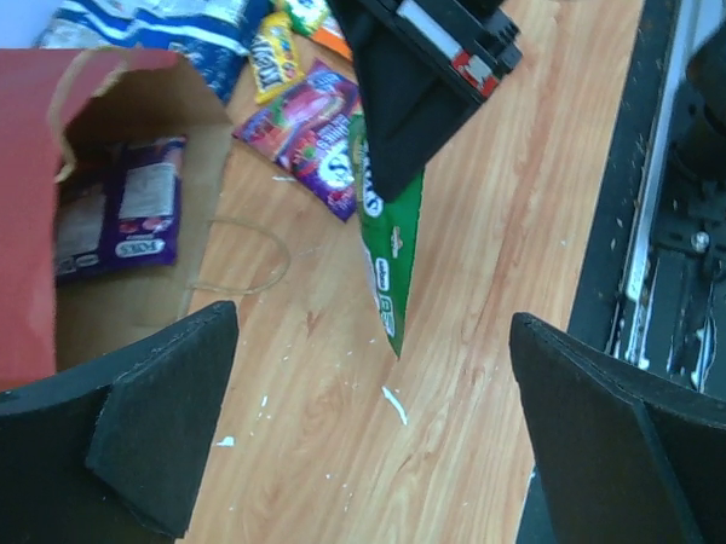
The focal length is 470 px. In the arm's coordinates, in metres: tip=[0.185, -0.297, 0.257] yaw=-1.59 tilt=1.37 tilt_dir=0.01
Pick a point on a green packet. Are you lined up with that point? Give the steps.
Green packet: at (389, 224)
Going straight down, the gripper lands at: (417, 433)
Offset right in the image ≈ -0.005 m
Offset up in the image ≈ 0.090 m
Image right, in the arm's axes = (cos(yaw), sin(yaw)) = (cos(-1.59), sin(-1.59)) = (-0.019, -1.000)
Image up, in the arm's axes = (-sin(yaw), cos(yaw)) = (1.000, -0.019)
Move = offset right × image right + offset up × image up = -0.005 × (-0.019, -1.000) + 0.090 × (1.000, -0.019) = (0.090, 0.003) m
New position = tip + move = (0.185, -0.297) + (0.090, 0.003) = (0.275, -0.294) m
Length of the move = √(0.090² + 0.003²) = 0.090 m
Lined up (within 0.02 m)? 0.090 ≥ 0.02, so no
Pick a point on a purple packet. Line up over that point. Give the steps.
Purple packet: at (120, 212)
Going straight down, the gripper lands at: (417, 433)
Offset right in the image ≈ -0.284 m
Offset up in the image ≈ 0.197 m
Image right, in the arm's axes = (cos(yaw), sin(yaw)) = (cos(-1.59), sin(-1.59)) = (-0.019, -1.000)
Image up, in the arm's axes = (-sin(yaw), cos(yaw)) = (1.000, -0.019)
Move = offset right × image right + offset up × image up = -0.284 × (-0.019, -1.000) + 0.197 × (1.000, -0.019) = (0.202, 0.280) m
New position = tip + move = (0.185, -0.297) + (0.202, 0.280) = (0.387, -0.017) m
Length of the move = √(0.202² + 0.280²) = 0.345 m
Lined up before the move (within 0.02 m)? 0.345 ≥ 0.02, so no
